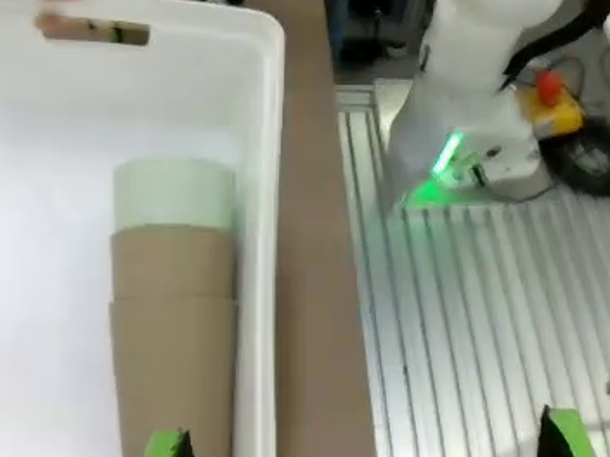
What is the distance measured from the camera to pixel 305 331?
1.894 ft

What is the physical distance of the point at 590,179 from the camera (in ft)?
2.964

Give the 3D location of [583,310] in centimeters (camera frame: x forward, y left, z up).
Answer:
(77.9, -37.1, -10.8)

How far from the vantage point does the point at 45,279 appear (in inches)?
16.67

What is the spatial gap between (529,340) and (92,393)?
1.804 ft

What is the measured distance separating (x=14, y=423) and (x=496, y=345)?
1.842 ft

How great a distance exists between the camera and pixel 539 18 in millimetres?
596

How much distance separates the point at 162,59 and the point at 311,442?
13.08 inches

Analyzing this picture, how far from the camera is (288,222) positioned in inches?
25.42

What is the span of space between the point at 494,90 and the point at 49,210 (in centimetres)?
57.5

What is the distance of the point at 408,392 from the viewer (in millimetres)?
700

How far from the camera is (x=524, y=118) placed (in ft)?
2.774

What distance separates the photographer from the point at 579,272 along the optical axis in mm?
813

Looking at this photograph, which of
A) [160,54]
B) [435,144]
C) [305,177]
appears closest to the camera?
[160,54]

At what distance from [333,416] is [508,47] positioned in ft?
1.557

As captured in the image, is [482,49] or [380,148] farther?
[380,148]

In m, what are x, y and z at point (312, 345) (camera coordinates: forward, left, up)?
(0.570, -0.007, -0.107)

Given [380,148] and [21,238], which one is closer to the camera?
[21,238]

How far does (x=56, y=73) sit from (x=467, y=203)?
59.9 cm

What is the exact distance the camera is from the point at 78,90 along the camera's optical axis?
44.4 centimetres

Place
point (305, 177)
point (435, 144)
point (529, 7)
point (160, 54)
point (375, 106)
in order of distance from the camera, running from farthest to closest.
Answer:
point (375, 106)
point (435, 144)
point (305, 177)
point (529, 7)
point (160, 54)

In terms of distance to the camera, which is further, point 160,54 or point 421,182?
point 421,182

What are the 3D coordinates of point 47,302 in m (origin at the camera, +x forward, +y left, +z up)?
(0.419, 0.182, -0.051)
